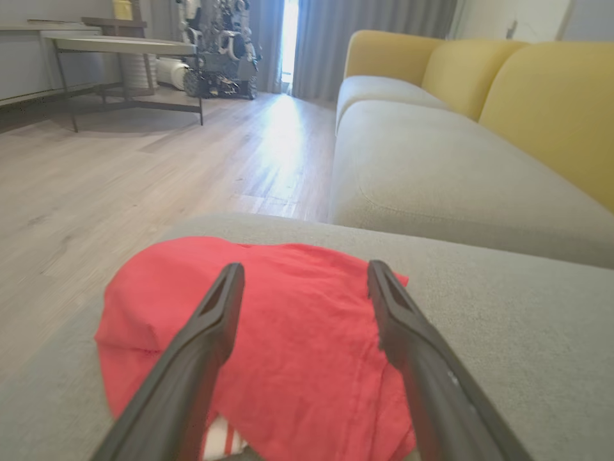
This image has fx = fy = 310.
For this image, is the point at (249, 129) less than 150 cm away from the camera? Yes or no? no
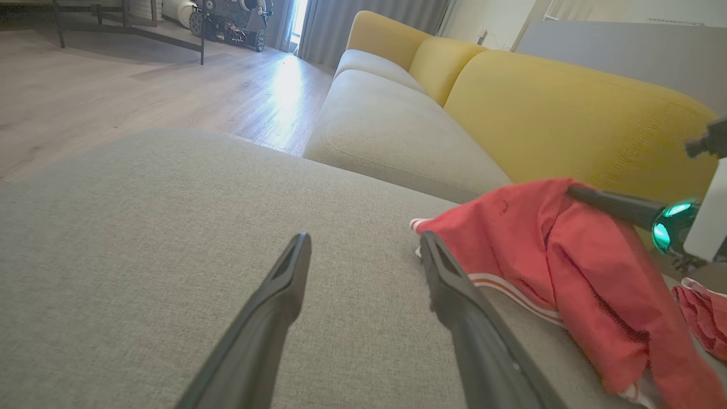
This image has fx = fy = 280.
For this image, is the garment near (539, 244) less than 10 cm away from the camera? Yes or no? no
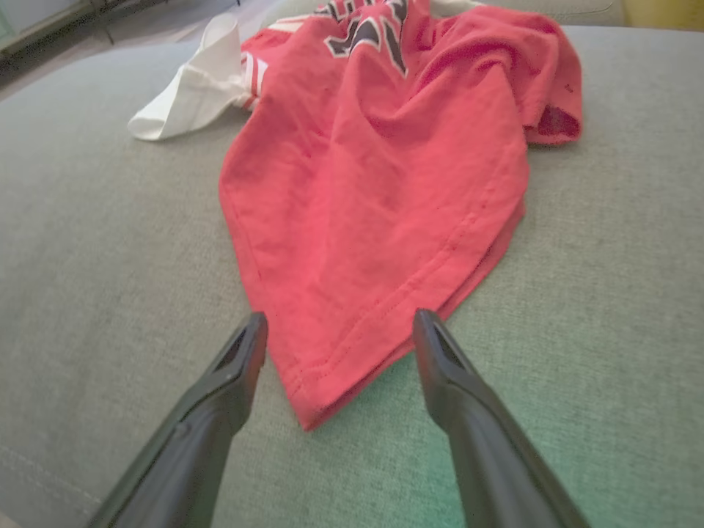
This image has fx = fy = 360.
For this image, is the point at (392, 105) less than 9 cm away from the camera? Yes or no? no
